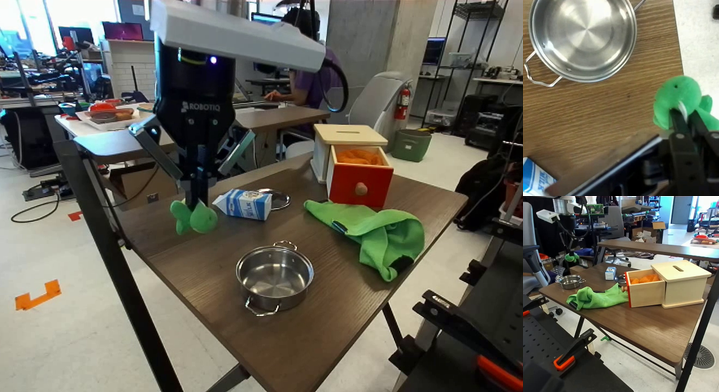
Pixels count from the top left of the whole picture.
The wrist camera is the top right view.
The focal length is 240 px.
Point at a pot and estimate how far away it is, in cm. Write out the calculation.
Location: (584, 34)
Opposite edges: (529, 34), (636, 34)
Span in the image = 636 − 529 = 107 px
Real span ≈ 10.1 cm
Depth = focal length × real span / span in the image = 240 × 10.1 / 107 = 22.7 cm
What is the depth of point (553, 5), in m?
0.234
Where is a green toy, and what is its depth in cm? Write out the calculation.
Location: (679, 91)
Opposite edges: (654, 102), (712, 103)
Span in the image = √((712 − 654)² + (103 − 102)²) = 58 px
Real span ≈ 4.4 cm
Depth = focal length × real span / span in the image = 240 × 4.4 / 58 = 18.2 cm
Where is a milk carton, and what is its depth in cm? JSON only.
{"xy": [527, 186], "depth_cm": 25.0}
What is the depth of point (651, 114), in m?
0.290
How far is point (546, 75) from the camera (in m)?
0.264
